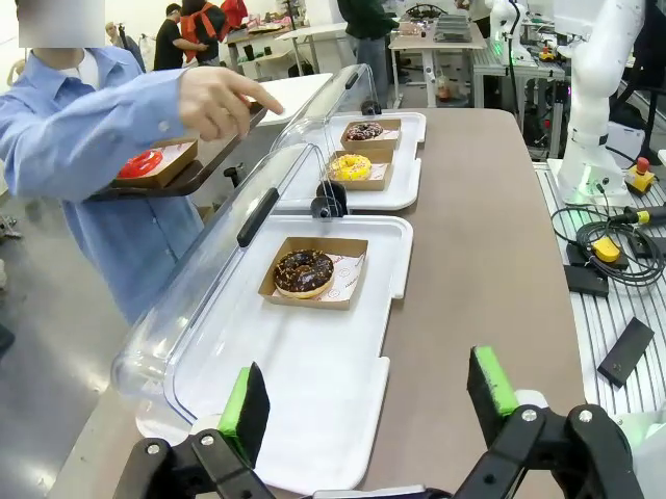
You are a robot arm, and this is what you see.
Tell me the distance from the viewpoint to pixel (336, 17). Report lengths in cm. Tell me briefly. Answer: The estimated depth of pixel (336, 17) from the camera is 344.6 cm.
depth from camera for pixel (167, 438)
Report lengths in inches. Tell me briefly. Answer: Pixel (167, 438) lies at roughly 15.8 in from the camera.
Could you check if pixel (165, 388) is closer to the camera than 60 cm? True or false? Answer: true
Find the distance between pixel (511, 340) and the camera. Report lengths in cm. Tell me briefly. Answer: The distance between the lens and pixel (511, 340) is 44.8 cm.
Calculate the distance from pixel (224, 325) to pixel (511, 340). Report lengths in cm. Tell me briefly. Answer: The Euclidean distance from pixel (224, 325) to pixel (511, 340) measures 41.0 cm.
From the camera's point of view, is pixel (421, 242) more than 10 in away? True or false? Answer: true
